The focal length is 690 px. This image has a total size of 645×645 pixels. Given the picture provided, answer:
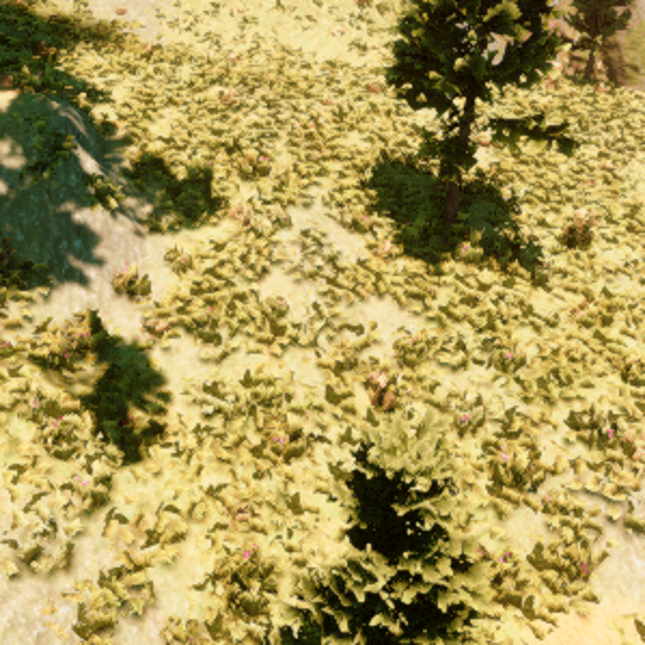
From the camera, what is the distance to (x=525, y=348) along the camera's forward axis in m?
12.1

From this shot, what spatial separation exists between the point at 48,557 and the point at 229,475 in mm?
2697

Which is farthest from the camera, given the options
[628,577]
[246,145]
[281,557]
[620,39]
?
[620,39]

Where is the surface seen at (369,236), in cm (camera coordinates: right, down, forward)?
(78, -167, 1327)

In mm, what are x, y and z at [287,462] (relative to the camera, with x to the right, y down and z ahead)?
(-570, 1926, 9915)

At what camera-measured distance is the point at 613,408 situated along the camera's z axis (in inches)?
457

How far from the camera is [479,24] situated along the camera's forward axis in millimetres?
10977

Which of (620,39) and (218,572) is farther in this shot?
(620,39)

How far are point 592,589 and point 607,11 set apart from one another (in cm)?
1791

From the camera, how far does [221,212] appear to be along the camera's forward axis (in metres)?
12.4

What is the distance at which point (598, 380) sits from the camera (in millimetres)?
11949

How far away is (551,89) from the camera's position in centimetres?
1997

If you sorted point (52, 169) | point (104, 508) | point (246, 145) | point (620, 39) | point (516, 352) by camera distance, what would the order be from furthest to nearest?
point (620, 39), point (246, 145), point (516, 352), point (52, 169), point (104, 508)

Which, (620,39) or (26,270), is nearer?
(26,270)

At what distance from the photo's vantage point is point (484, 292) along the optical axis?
12771 millimetres

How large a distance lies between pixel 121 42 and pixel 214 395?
1162cm

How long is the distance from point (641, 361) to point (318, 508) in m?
6.38

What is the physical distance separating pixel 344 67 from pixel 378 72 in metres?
7.67

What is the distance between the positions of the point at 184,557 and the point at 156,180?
7.06m

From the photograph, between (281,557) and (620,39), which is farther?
(620,39)

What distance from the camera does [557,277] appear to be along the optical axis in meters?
13.9

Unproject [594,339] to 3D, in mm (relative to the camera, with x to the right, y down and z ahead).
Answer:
(4388, 216, 12712)

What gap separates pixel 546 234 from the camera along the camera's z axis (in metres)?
14.9
